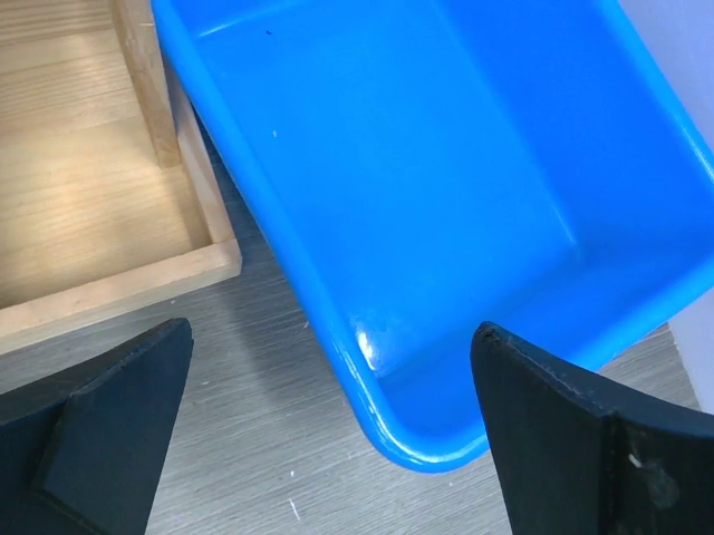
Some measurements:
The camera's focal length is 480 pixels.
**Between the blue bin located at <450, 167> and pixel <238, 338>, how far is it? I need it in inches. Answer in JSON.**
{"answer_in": 9.3}

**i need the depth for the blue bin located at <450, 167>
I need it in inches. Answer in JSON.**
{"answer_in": 17.1}

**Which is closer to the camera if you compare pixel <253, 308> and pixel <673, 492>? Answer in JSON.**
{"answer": "pixel <673, 492>"}

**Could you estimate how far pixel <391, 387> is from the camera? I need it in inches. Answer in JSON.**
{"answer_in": 14.4}

